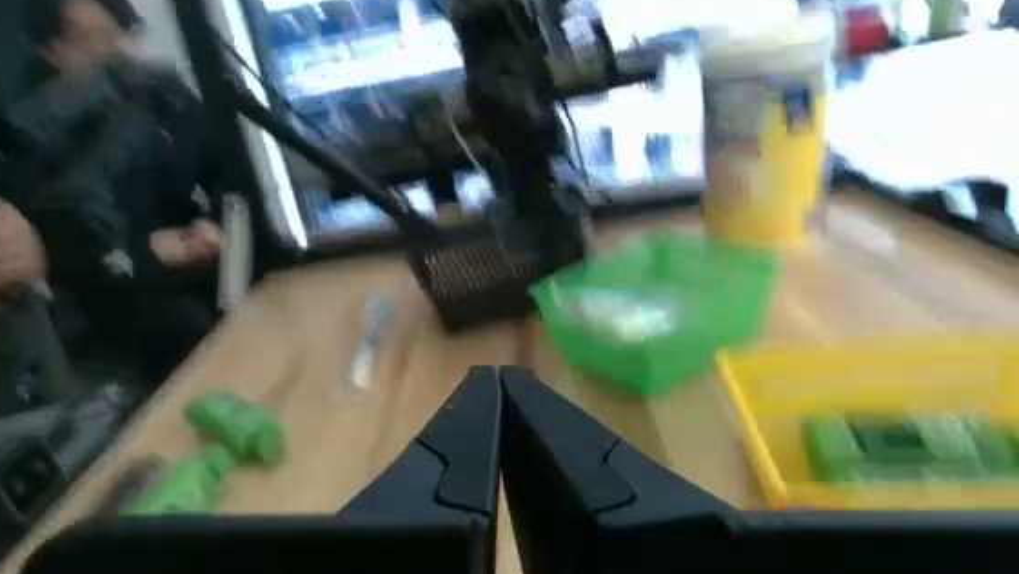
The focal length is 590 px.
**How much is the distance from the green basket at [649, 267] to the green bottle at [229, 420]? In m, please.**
approx. 0.35 m

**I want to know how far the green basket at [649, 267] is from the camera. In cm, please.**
approx. 50 cm

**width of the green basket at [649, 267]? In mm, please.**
approx. 167 mm

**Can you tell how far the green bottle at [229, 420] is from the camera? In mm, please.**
approx. 415 mm

